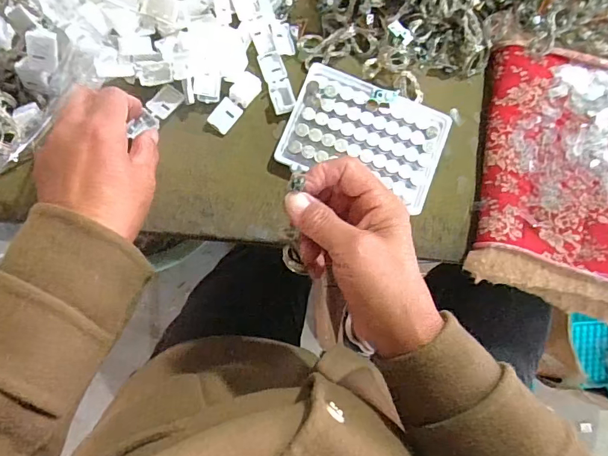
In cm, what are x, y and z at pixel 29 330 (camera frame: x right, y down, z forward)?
(-15.2, 5.7, 24.5)

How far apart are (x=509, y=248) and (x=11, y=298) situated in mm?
345

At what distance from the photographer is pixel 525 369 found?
43.9 centimetres

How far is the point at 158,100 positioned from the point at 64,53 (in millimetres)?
73

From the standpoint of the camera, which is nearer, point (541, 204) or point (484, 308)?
point (541, 204)

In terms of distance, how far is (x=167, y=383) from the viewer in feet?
1.360

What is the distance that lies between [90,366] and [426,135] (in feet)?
0.991

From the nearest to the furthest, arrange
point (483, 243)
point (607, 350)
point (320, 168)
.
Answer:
point (320, 168)
point (483, 243)
point (607, 350)

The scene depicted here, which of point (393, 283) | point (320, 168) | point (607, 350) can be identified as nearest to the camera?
point (393, 283)

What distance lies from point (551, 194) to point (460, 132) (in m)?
0.091

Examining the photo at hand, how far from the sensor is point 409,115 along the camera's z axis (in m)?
0.377

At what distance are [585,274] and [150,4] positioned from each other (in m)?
0.408

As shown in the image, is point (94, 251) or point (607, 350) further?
point (607, 350)

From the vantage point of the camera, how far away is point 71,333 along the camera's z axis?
0.256 m

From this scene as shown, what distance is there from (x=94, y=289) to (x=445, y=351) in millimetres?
211

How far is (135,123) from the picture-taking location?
14.23 inches

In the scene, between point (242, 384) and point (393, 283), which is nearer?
point (393, 283)

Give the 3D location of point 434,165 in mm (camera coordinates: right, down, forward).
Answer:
(109, -52, 371)

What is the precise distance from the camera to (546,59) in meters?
0.387

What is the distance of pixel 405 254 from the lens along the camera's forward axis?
27.0 cm

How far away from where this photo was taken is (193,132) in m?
0.370

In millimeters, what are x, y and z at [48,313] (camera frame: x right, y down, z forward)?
(-143, 48, 249)

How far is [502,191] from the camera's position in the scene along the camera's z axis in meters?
0.369
